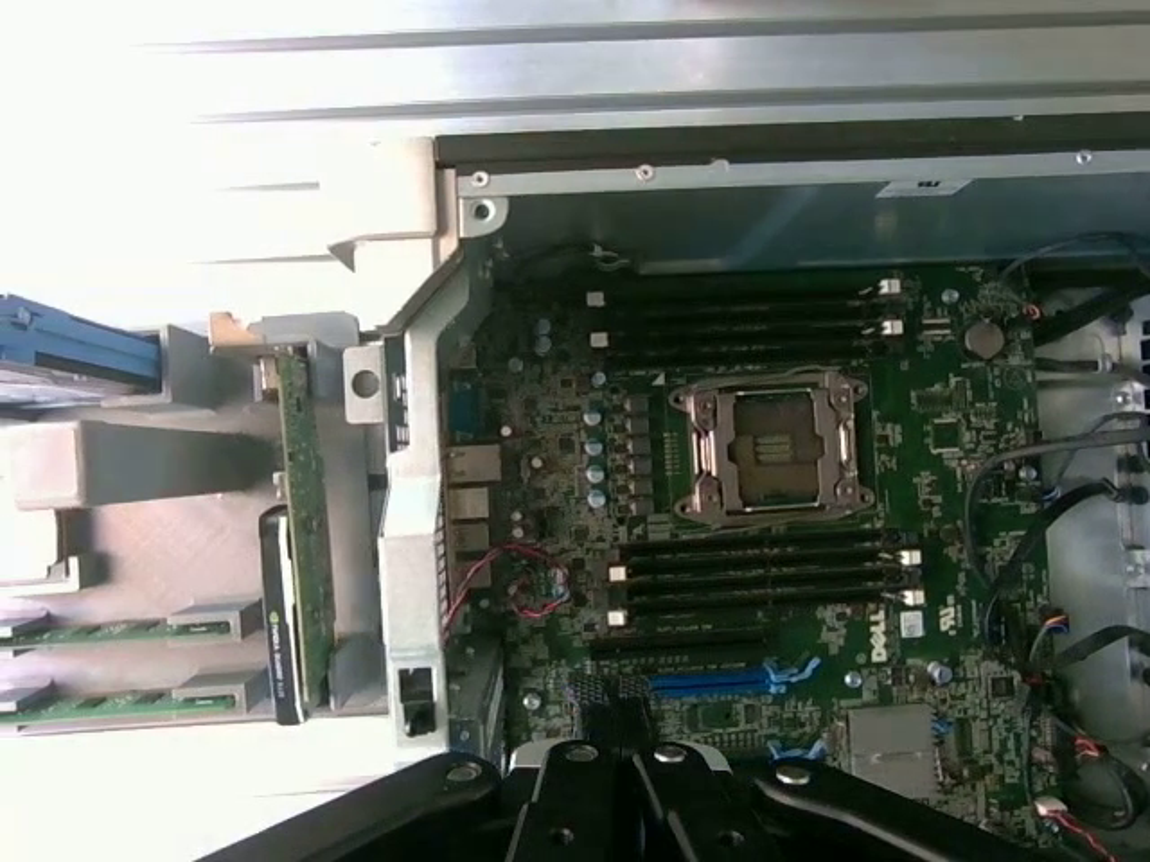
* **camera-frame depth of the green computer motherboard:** 14.1 in
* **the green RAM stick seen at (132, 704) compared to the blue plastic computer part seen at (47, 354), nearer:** The blue plastic computer part
